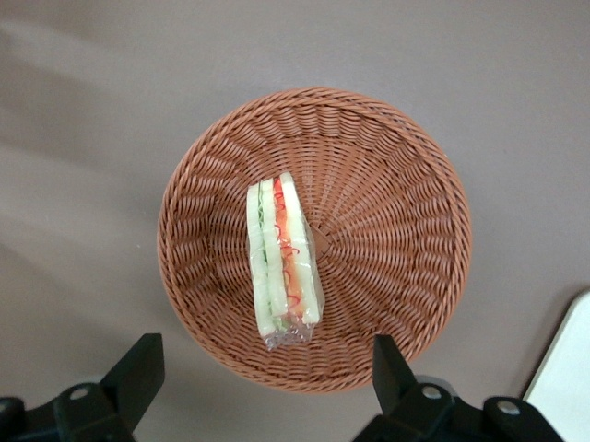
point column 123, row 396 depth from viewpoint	4.5 in
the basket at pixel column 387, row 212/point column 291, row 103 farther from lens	the basket at pixel column 387, row 212
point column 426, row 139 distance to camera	12.2 in
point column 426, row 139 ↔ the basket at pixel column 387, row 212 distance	3.3 in
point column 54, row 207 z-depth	15.2 in
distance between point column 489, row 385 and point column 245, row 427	11.5 in
